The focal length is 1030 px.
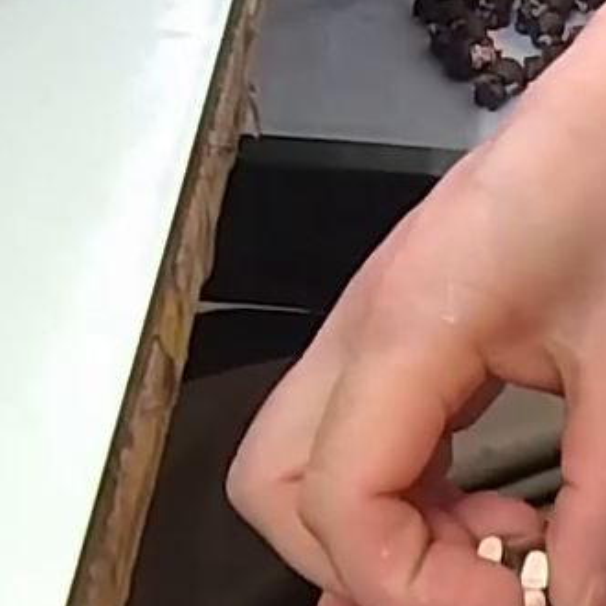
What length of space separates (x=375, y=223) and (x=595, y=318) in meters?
0.325

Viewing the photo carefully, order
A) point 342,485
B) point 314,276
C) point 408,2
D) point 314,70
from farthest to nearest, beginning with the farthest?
1. point 408,2
2. point 314,70
3. point 314,276
4. point 342,485

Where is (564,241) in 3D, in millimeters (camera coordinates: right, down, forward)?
(49, -12, 188)

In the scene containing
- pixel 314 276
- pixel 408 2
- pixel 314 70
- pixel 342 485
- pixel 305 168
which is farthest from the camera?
pixel 408 2

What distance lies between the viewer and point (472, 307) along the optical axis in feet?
0.603

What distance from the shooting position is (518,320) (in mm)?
189

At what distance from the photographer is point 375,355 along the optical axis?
7.31 inches

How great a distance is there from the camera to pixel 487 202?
7.56 inches

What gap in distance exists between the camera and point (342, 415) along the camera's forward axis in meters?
0.183

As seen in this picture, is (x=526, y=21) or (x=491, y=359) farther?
(x=526, y=21)

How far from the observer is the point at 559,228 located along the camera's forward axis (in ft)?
0.618

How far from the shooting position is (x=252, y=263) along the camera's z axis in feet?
1.764

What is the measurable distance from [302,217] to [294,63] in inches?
7.79

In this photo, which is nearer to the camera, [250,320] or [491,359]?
[491,359]

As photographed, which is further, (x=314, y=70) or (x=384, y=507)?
(x=314, y=70)

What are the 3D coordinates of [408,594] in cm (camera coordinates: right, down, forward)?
(1.9, 5.1, 17.9)

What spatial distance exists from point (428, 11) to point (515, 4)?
0.062m

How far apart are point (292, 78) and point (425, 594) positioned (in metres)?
0.521

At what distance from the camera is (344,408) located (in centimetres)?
18.3

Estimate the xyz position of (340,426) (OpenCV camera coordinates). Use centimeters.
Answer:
(0.7, 2.2, 18.2)

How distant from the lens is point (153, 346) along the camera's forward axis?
0.646ft

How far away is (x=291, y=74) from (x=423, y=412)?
51.1cm
